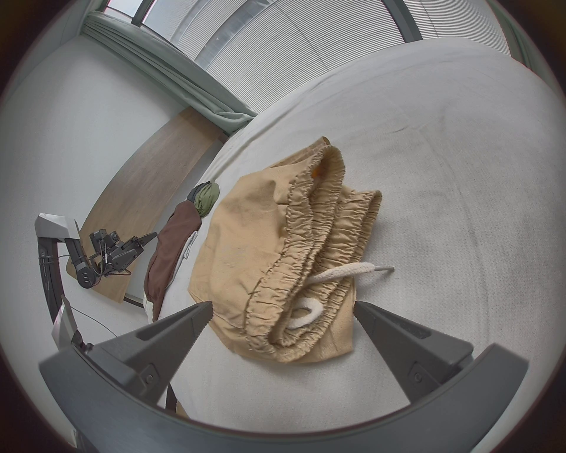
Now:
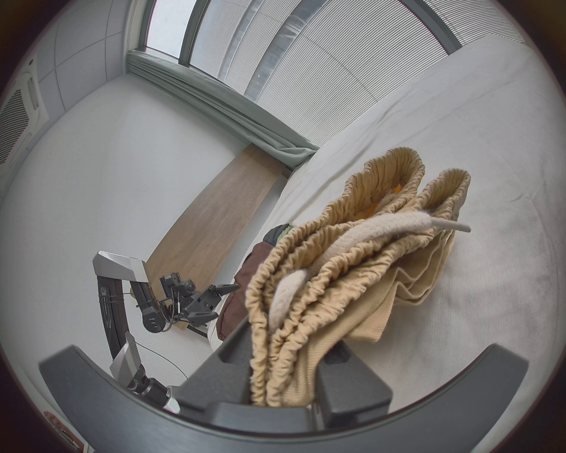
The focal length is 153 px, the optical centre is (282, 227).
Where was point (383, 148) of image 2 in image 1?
[300, 110]
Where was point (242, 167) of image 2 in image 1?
[176, 130]
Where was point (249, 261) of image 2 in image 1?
[171, 219]
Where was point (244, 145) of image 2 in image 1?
[181, 108]
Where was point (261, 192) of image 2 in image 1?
[194, 157]
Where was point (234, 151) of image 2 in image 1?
[170, 113]
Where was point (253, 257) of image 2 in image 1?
[174, 215]
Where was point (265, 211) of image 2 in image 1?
[197, 176]
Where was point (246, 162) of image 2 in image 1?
[181, 126]
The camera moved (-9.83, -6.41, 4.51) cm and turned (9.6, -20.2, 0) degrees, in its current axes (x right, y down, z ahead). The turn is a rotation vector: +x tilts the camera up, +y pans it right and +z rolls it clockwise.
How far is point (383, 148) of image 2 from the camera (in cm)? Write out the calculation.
Same point in image 1: (300, 110)
Lens distortion: too large to triangulate
Depth by eye ≈ 37.8 cm
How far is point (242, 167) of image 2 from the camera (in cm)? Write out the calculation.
Same point in image 1: (176, 130)
Lens distortion: too large to triangulate
Depth by eye ≈ 116.5 cm
